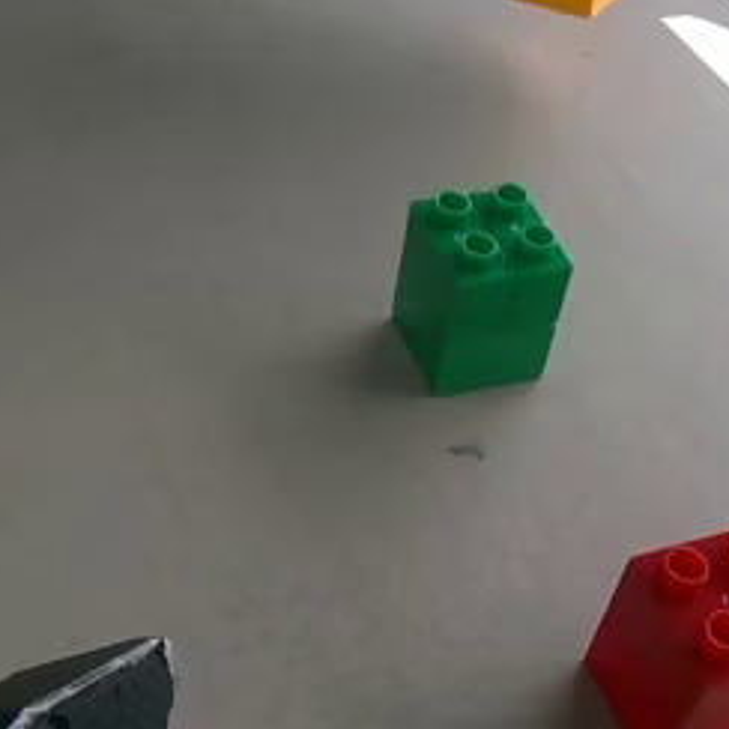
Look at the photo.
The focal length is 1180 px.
(1) Please say which way the green cube at 485,273 must be moved horizontally for it to be centred in this photo.
1: left 2: right
Solution: 1
(2) Direction check: does moving the red cube at 703,646 to the green cube at 485,273 mean going left or right in the image?
1: left 2: right
Solution: 1
(3) Is the width of the green cube at 485,273 too great for fingers that open to 6 cm?
1: No 2: Yes
Solution: 1
(4) If someone slid the green cube at 485,273 over to the red cube at 703,646, would it travel up or down in the frame?
1: up 2: down
Solution: 2
